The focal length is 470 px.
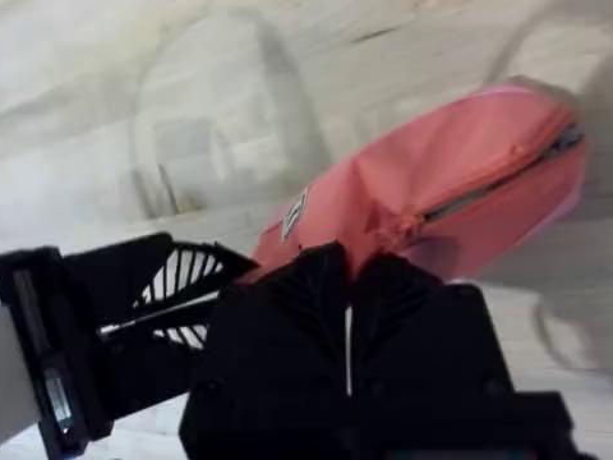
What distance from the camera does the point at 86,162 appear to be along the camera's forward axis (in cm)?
46.2

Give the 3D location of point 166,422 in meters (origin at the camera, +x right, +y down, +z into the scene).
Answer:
(-0.145, 0.201, 0.505)

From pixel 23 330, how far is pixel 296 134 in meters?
0.202

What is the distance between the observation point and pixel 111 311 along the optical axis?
24.9 centimetres

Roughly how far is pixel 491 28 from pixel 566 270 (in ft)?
0.487

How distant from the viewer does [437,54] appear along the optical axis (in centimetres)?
27.5

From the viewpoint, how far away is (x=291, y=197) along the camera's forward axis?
0.354m

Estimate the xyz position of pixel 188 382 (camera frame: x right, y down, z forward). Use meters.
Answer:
(-0.063, 0.083, 0.260)

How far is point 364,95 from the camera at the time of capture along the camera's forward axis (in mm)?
305

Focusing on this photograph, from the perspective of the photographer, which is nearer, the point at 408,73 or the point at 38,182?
the point at 408,73

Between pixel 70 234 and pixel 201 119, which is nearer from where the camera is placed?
pixel 201 119

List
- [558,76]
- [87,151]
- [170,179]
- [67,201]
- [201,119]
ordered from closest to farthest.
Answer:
1. [558,76]
2. [201,119]
3. [170,179]
4. [87,151]
5. [67,201]

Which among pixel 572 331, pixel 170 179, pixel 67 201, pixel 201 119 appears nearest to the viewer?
pixel 572 331

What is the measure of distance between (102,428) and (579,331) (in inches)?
10.59

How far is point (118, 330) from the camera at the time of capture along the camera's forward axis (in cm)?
25.4

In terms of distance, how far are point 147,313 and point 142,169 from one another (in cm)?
20.4

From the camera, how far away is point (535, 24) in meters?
0.245

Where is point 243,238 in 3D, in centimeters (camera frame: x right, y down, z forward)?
(-5.1, 0.7, 38.7)

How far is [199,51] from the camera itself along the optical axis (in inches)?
14.31

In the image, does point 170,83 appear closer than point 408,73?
No

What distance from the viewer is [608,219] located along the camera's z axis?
0.250 meters

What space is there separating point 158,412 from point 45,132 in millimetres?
307

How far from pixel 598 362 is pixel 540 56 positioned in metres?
0.185
